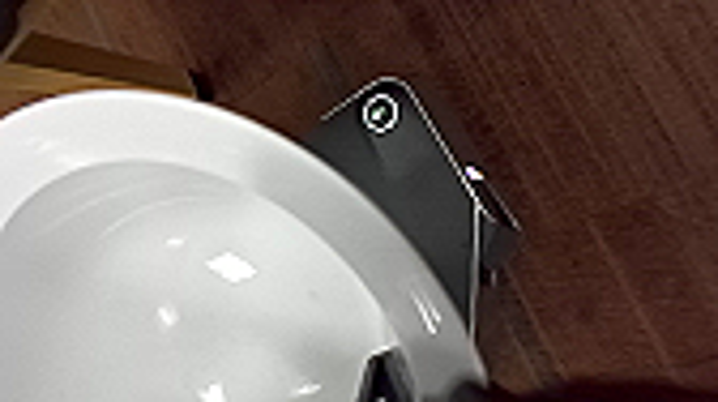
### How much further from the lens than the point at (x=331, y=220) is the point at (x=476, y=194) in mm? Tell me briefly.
About 390 mm.

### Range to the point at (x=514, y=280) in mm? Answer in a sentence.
I'd estimate 793 mm.

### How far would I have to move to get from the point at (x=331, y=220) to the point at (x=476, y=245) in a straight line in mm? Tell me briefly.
Just about 426 mm.

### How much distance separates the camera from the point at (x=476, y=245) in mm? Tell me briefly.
Close to 526 mm.

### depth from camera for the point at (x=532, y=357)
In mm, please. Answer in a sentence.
It's roughly 801 mm from the lens.

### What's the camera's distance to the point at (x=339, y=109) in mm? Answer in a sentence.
The point at (x=339, y=109) sits about 615 mm away.

